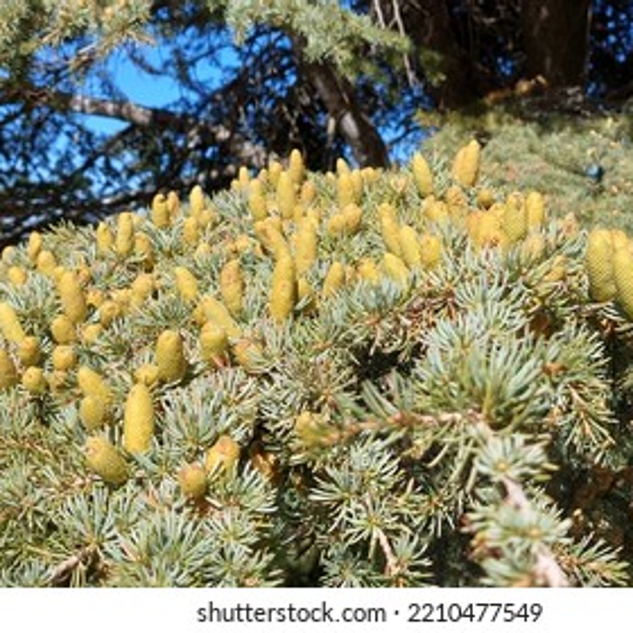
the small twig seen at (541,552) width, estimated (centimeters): 0.7
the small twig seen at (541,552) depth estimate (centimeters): 51.6
